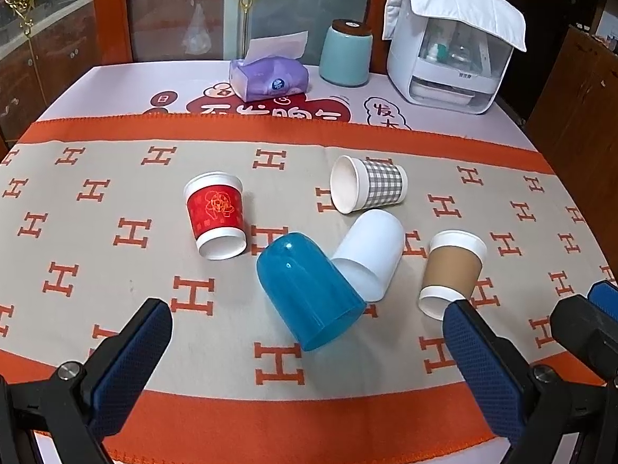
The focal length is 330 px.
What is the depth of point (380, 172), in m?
0.404
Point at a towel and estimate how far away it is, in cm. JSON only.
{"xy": [460, 2], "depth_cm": 49.4}
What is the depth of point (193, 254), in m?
0.363
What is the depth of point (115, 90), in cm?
60.5
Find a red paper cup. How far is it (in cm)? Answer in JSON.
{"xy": [216, 215], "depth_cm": 33.3}
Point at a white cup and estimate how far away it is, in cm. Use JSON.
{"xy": [372, 254], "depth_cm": 32.4}
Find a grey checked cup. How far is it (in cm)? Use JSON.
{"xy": [376, 182], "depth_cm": 39.8}
